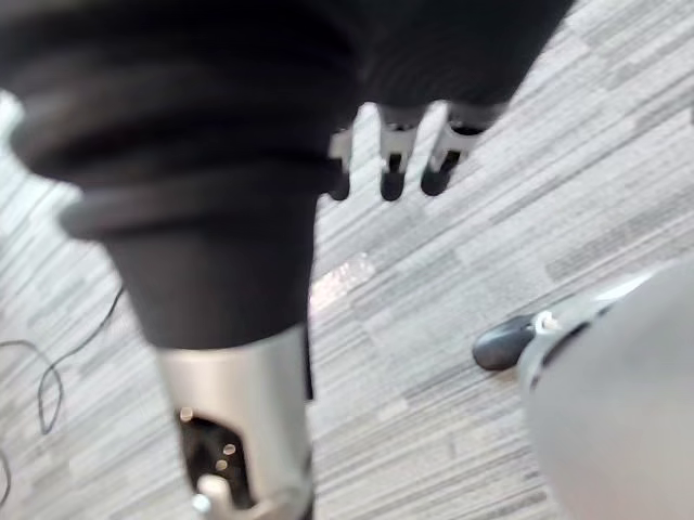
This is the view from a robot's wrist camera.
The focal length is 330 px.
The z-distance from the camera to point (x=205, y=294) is 72mm.
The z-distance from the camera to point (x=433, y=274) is 613mm.
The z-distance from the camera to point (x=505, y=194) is 579mm.
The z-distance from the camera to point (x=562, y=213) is 545mm.
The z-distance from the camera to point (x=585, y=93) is 549mm.
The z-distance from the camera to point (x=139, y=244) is 65mm.
